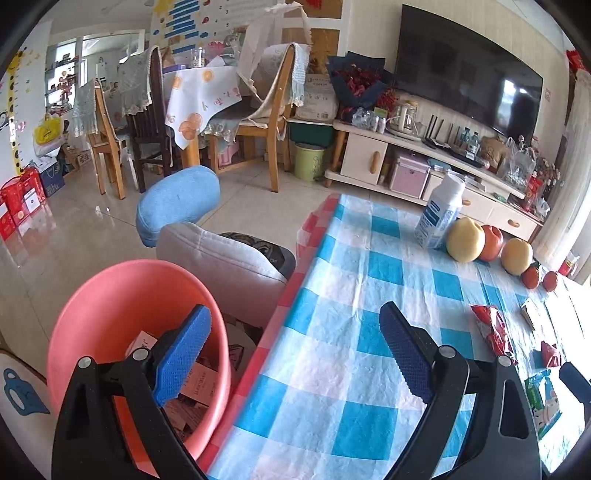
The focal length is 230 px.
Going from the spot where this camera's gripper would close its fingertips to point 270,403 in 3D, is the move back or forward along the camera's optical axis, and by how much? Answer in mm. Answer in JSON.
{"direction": "forward", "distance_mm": 33}

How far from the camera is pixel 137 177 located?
1251mm

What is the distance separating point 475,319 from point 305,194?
4.090 feet

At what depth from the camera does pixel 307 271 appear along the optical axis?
0.964ft

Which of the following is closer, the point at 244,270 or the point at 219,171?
the point at 244,270

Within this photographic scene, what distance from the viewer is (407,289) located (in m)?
0.29

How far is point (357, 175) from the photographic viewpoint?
1361mm

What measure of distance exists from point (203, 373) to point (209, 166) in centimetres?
143.1

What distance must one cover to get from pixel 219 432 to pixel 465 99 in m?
1.88

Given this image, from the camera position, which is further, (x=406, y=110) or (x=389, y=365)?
(x=406, y=110)

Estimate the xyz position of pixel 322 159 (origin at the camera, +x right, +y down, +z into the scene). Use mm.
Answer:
(172, -568, 1447)

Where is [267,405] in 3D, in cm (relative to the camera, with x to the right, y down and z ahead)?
(-2.6, 14.1, 16.1)

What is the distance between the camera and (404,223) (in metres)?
0.42

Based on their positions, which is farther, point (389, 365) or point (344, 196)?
point (344, 196)

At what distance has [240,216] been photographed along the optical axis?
1.19 meters

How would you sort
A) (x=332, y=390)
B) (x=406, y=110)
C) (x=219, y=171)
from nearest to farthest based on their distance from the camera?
(x=332, y=390)
(x=406, y=110)
(x=219, y=171)

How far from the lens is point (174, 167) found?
121.2cm

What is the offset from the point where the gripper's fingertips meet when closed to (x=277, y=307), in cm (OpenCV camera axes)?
(-2.2, 3.8, 12.3)

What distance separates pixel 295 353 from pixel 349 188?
141.8 cm

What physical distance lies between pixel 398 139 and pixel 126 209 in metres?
1.74

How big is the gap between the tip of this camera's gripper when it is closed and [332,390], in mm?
119

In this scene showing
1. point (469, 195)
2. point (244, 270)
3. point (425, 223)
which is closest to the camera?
point (244, 270)

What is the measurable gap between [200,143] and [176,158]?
20.1 cm

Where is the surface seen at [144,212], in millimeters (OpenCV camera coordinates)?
(-308, -64, 384)

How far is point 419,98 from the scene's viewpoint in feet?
3.76

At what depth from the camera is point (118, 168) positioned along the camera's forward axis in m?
1.13

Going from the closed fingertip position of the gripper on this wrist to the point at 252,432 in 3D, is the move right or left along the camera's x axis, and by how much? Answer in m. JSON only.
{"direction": "left", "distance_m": 0.037}
